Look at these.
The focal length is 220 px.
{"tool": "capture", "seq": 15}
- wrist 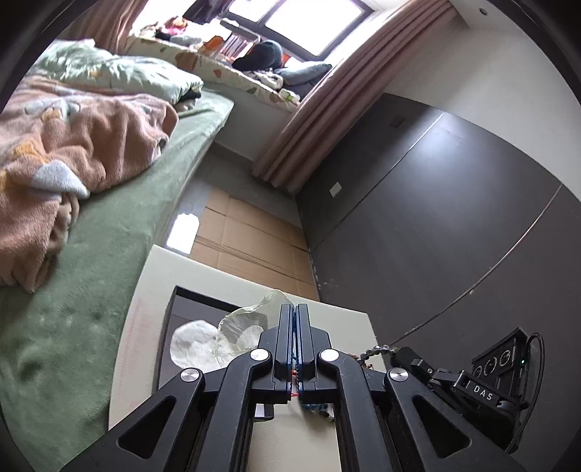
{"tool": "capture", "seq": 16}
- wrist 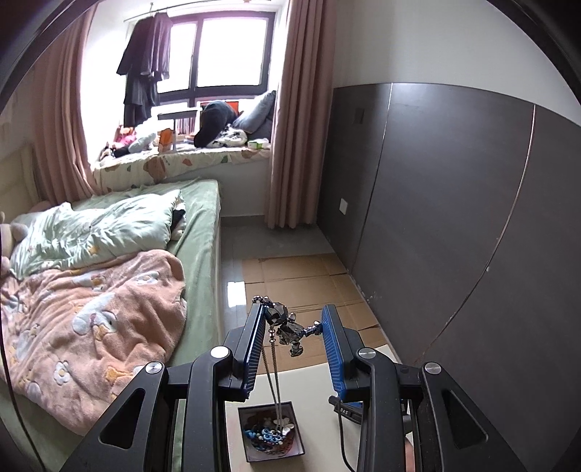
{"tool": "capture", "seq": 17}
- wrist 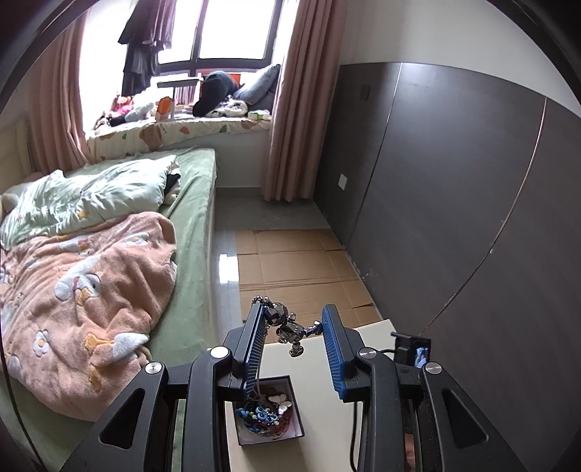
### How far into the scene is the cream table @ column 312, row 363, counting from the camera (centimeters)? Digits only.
41.5

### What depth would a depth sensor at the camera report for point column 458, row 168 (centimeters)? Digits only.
57.8

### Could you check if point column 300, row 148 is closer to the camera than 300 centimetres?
Yes.

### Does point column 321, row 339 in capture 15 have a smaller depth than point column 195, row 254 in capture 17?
Yes.

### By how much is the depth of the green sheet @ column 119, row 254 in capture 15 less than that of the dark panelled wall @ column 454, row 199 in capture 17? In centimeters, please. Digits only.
40.3

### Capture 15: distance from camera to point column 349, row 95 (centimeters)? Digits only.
119.4

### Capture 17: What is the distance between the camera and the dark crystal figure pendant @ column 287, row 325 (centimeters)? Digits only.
11.4

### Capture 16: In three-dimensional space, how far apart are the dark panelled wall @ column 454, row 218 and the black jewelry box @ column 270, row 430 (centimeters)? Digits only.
81.9

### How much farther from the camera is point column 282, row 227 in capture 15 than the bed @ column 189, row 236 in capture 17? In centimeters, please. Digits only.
75.6

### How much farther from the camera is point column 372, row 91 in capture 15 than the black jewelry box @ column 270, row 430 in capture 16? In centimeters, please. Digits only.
85.6

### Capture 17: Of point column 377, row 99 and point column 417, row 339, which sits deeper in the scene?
point column 377, row 99

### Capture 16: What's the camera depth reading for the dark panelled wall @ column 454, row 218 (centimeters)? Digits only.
62.9

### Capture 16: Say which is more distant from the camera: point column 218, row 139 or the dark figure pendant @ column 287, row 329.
point column 218, row 139

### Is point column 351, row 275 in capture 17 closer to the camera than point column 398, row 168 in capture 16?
No.

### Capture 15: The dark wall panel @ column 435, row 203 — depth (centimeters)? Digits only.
75.3

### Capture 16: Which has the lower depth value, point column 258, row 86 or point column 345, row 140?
point column 345, row 140

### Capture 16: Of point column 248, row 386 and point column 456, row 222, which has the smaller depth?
point column 248, row 386

